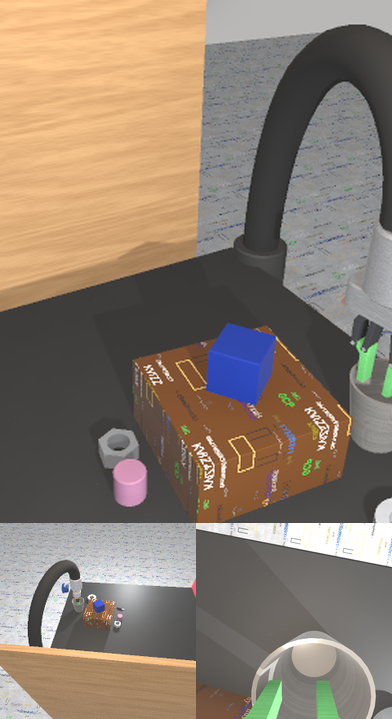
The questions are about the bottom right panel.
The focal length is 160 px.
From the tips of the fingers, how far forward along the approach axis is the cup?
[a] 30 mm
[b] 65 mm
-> b
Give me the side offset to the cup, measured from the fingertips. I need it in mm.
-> Right: 10 mm
